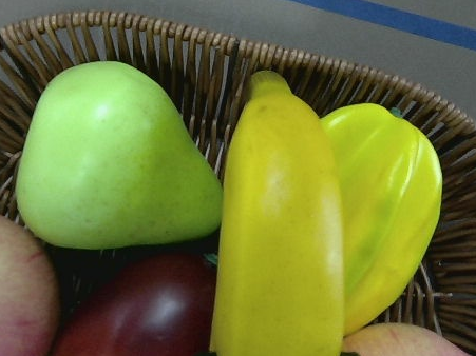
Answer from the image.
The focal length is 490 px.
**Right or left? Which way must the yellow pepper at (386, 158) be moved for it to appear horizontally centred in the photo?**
left

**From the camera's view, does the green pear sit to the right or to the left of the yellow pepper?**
left

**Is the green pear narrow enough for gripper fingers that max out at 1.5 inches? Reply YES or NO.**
NO

